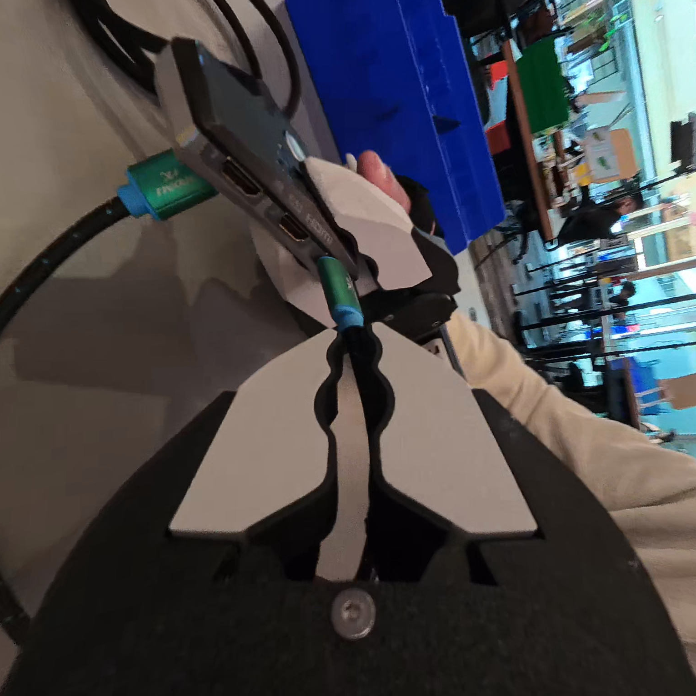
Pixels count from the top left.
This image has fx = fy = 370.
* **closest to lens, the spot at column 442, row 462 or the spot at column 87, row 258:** the spot at column 442, row 462
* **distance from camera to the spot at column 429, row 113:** 32 cm
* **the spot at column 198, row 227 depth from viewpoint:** 24 cm
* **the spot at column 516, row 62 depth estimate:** 139 cm
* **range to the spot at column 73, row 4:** 20 cm
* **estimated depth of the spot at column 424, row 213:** 19 cm
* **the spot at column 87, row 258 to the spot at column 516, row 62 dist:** 177 cm
